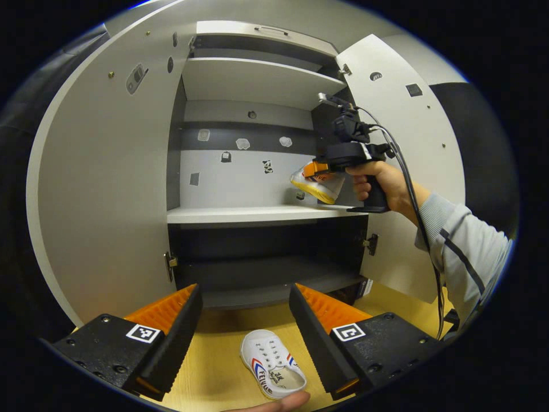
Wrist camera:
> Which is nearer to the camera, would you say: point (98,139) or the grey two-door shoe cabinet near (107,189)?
point (98,139)
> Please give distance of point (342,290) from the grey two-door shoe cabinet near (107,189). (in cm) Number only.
61.5
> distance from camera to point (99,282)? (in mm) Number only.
70
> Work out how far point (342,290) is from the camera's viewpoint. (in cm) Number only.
49.3
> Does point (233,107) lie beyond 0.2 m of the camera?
Yep.
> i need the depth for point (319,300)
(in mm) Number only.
116
